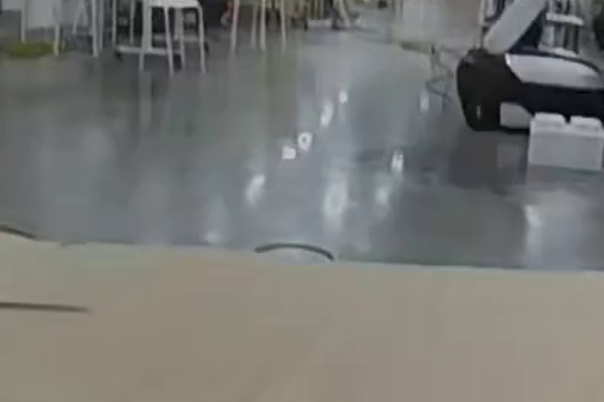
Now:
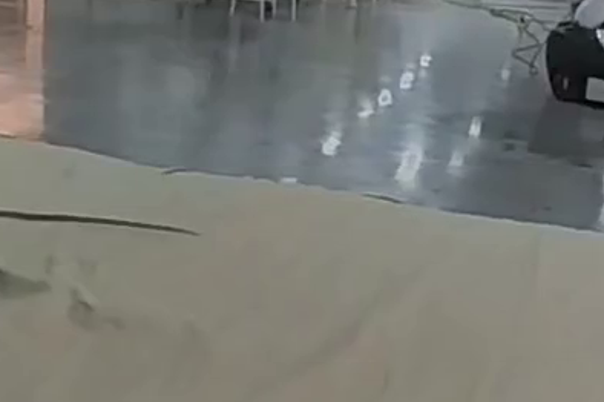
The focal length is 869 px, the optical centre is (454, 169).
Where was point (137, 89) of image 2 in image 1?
[52, 153]
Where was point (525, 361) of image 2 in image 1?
out of view
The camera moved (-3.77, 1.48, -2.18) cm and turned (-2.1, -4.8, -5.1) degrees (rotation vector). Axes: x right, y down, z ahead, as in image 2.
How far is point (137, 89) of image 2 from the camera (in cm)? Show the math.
In image 1: (52, 153)
Lens distortion: too large to triangulate
Depth ≈ 332.5 cm
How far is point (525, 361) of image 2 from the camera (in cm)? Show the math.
In image 1: out of view, so can't triangulate
Depth ≈ 68.1 cm
